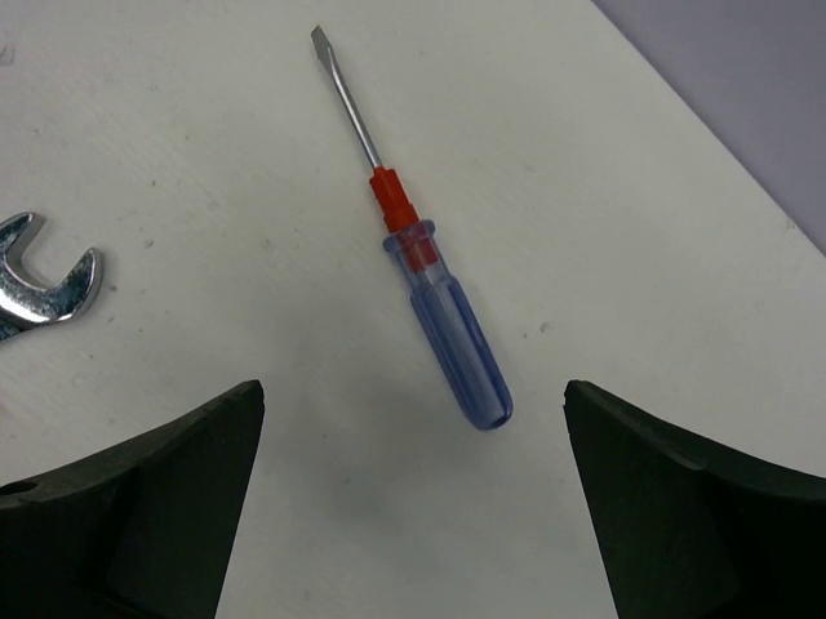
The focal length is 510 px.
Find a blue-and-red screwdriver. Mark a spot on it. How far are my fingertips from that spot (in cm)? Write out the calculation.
Where the fingertips would meet: pixel (412, 392), depth ≈ 14.9 cm
Blue-and-red screwdriver: pixel (448, 321), depth ≈ 19.3 cm
Ahead = object depth - fingertip depth = 19.3 - 14.9 = 4.4 cm
Right of the fingertips ≈ 1.3 cm
Down from the fingertips ≈ -2.0 cm
Total distance = √(ahead² + right² + down²) = √(4.4² + 1.3² + (-2.0)²) = 5.0 cm
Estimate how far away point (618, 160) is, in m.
0.216
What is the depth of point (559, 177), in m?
0.211
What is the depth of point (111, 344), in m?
0.182
